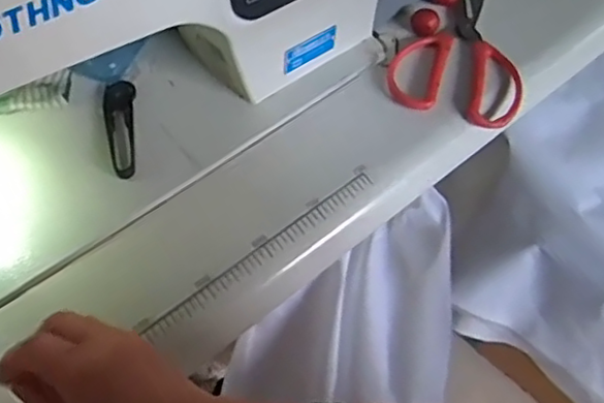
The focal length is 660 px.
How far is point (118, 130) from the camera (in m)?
0.55
